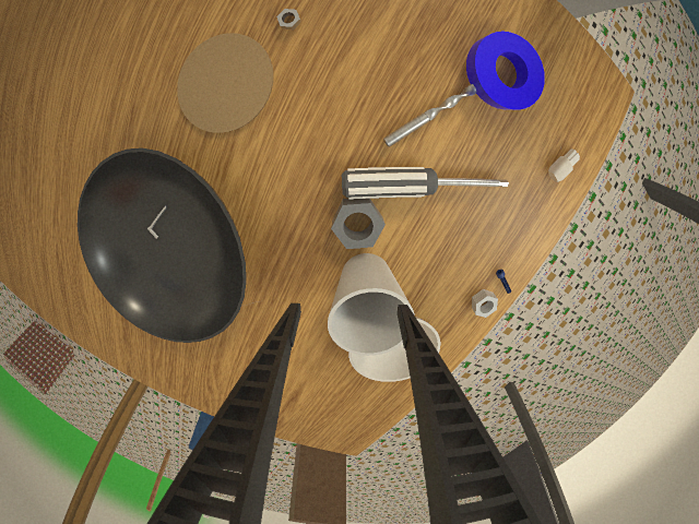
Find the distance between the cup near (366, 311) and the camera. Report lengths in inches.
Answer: The cup near (366, 311) sits about 10.5 inches away.
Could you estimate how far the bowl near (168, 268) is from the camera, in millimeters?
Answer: I'd estimate 271 millimeters.
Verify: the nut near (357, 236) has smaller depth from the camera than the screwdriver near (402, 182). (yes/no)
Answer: no
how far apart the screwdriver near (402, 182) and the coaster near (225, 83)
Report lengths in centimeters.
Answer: Straight line: 16.7 centimeters.
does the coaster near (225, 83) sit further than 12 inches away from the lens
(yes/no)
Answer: no
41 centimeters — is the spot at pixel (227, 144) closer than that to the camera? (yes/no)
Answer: yes
